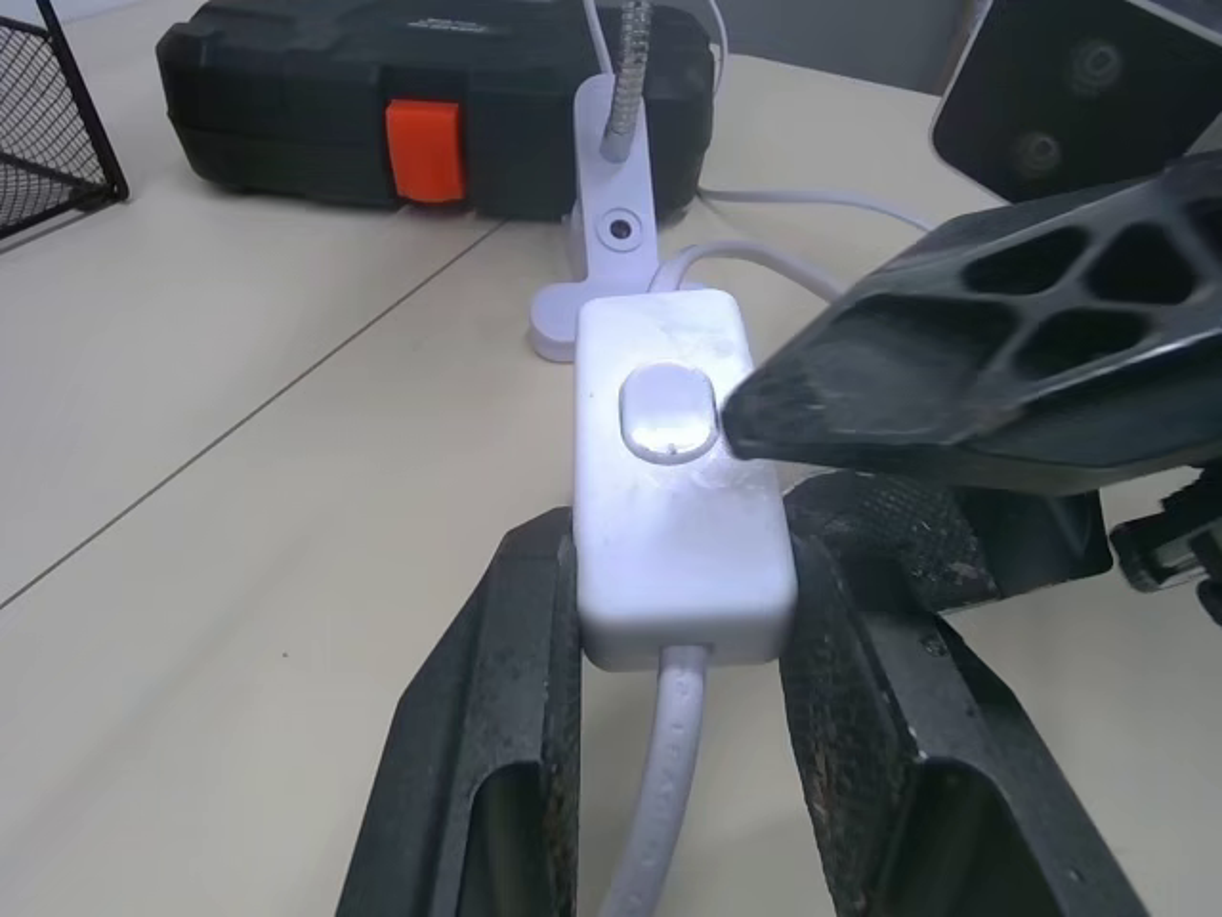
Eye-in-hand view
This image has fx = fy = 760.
I need the width of the small white switch at (x=669, y=402). (in cm) Tell me briefly. -> Something like 1.1cm.
Give me the range from the camera to the small white switch at (x=669, y=402). (in cm) Tell me briefly. -> Depth: 8.9cm.
